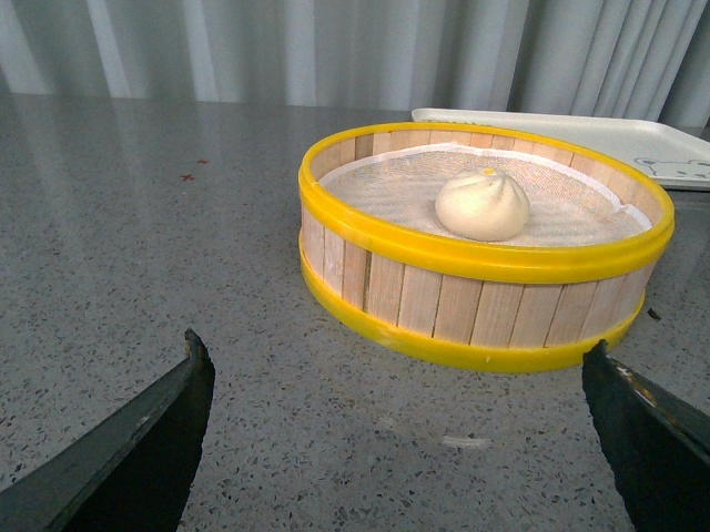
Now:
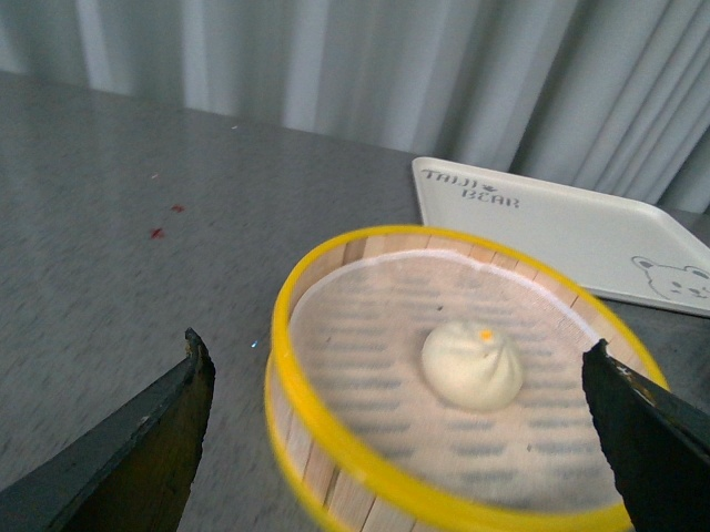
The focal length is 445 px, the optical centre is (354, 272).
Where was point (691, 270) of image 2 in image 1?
[696, 163]
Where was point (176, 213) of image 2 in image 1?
[202, 164]
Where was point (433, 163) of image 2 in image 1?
[431, 113]
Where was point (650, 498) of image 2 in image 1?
on the gripper
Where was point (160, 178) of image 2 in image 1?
[183, 146]
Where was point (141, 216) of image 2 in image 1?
[171, 169]
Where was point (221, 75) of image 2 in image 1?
[225, 65]
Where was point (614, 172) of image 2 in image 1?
[607, 99]
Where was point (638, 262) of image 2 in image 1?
[641, 161]
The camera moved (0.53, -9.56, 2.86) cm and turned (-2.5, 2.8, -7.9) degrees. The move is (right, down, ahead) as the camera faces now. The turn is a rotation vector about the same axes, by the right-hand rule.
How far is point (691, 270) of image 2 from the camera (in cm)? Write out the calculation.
Same point in image 1: (696, 163)
Lens distortion: small
Corrected for the turn = (696, 163) rotated by (2.5, -2.8, 7.9) degrees = (678, 192)
Shift in y = 192 - 270 = -78 px
Pixels from centre = 192 - 272 = -80 px
Depth = (focal length * move down - pixels from centre * move ahead) / shift = (445 * (-9.56) - (-80) * 2.86) / (-78) = (-4254.2 - (-228.8)) / (-78) = -4025.4 / (-78) = 51.6 cm
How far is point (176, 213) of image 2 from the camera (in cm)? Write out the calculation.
Same point in image 1: (202, 164)
Lens distortion: small
Corrected for the turn = (202, 164) rotated by (2.5, -2.8, 7.9) degrees = (194, 119)
Shift in y = 119 - 213 = -94 px
Pixels from centre = 119 - 272 = -153 px
Depth = (focal length * move down - pixels from centre * move ahead) / shift = (445 * (-9.56) - (-153) * 2.86) / (-94) = (-4254.2 - (-437.58)) / (-94) = -3816.62 / (-94) = 40.6 cm
